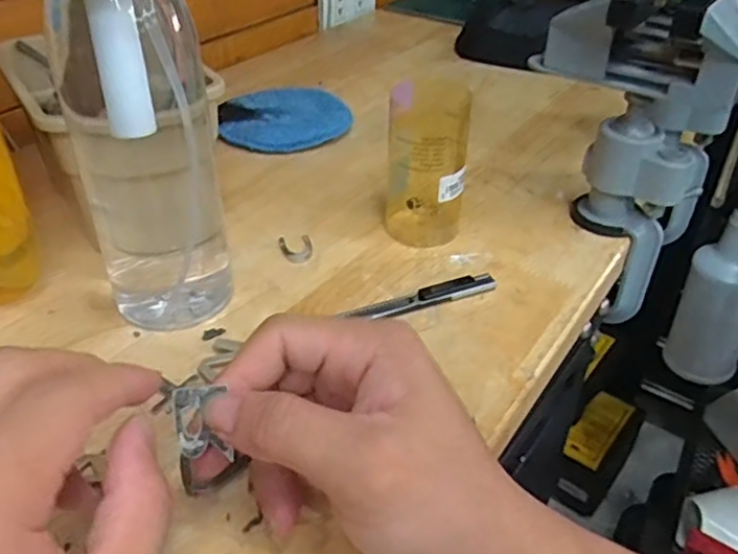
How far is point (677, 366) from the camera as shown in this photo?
2.689ft

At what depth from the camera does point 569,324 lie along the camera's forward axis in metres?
0.38

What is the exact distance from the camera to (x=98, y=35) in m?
0.29

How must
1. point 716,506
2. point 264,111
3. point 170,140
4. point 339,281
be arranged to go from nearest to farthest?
point 170,140 < point 339,281 < point 264,111 < point 716,506

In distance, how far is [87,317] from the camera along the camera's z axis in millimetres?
376

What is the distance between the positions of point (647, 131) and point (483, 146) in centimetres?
16.8

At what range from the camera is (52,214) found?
437mm

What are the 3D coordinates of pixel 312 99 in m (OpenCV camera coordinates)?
(-0.052, -0.161, 0.596)

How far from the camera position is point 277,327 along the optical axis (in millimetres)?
246

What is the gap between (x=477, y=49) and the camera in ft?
2.40

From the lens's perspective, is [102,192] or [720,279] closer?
[102,192]

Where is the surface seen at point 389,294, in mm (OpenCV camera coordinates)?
(12, 10, 396)

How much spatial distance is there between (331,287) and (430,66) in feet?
1.31

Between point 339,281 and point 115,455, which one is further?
point 339,281

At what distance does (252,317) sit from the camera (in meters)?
0.37

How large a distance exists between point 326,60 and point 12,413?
625 millimetres

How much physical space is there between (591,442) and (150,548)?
110.1 centimetres

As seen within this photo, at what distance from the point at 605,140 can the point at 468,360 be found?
0.18 metres

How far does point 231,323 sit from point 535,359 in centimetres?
16.9

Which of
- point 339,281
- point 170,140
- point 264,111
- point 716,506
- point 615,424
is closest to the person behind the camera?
point 170,140

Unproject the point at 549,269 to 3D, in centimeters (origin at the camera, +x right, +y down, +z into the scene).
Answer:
(11.6, -0.5, 42.1)

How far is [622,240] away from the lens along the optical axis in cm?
43.9
